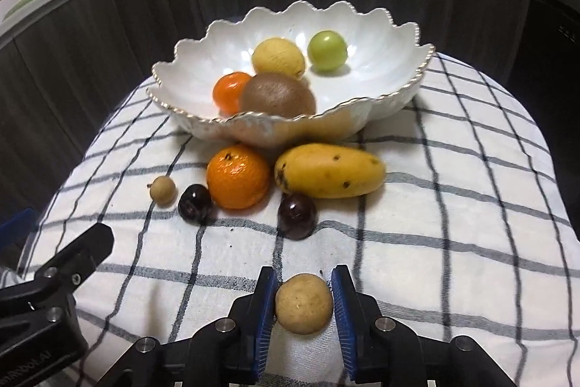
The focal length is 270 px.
Q: Is the orange at (x=239, y=175) over 2 cm across?
A: Yes
B: No
A: A
Q: does moving the orange at (x=239, y=175) to the green fruit at (x=326, y=49) mean bringing it closer to the camera or farther from the camera?
A: farther
B: closer
A: A
Q: Which direction on screen, down or up, brings the lemon to the orange at (x=239, y=175)?
A: up
B: down
A: B
Q: On the screen, to get to the orange at (x=239, y=175), which vertical direction does the brown kiwi need to take?
A: up
B: down
A: B
